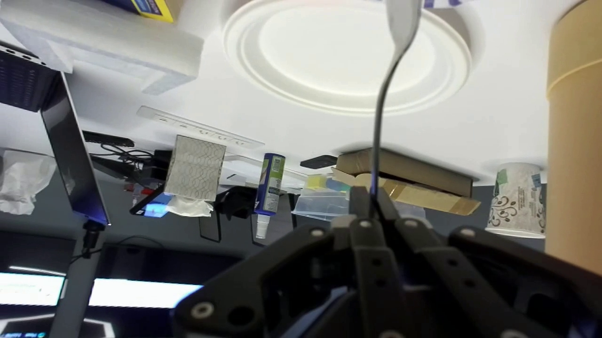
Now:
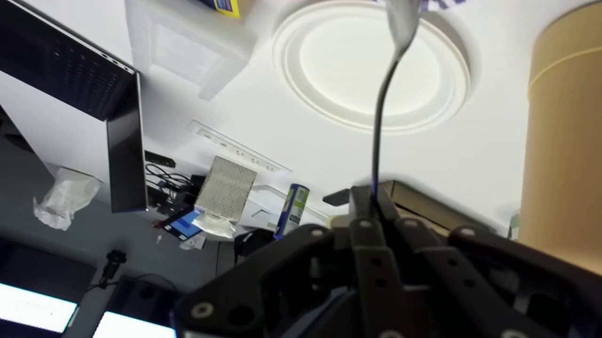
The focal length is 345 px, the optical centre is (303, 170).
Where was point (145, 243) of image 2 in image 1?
[121, 208]
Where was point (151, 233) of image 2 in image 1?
[125, 196]
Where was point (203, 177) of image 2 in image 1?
[168, 153]
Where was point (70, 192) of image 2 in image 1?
[25, 175]
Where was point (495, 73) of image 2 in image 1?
[500, 54]
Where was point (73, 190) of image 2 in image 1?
[27, 173]
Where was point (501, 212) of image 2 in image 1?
[487, 166]
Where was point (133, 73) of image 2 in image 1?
[55, 70]
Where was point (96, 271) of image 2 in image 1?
[76, 243]
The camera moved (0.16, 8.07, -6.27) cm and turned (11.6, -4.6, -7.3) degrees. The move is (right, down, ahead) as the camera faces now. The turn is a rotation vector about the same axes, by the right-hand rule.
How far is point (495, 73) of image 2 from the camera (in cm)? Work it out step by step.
Match in image 1: (500, 54)
Lens distortion: small
With the camera's turn undone = (500, 54) rotated by (-11.6, 4.6, 7.3) degrees = (539, 151)
Shift in y = 151 - 73 = 78 px
Pixels from centre = 151 - 170 = -19 px
Depth = (focal length × move down - pixels from centre × move ahead) / shift = (345 × 8.07 - (-19) × (-6.27)) / 78 = (2784.15 - 119.13) / 78 = 2665.02 / 78 = 34.2 cm
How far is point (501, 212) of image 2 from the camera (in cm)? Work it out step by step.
Match in image 1: (487, 166)
Lens distortion: small
With the camera's turn undone = (487, 166) rotated by (-11.6, 4.6, 7.3) degrees = (524, 265)
Shift in y = 265 - 212 = 53 px
Pixels from centre = 265 - 170 = 95 px
Depth = (focal length × move down - pixels from centre × move ahead) / shift = (345 × 8.07 - 95 × (-6.27)) / 53 = (2784.15 - (-595.65)) / 53 = 3379.8 / 53 = 63.8 cm
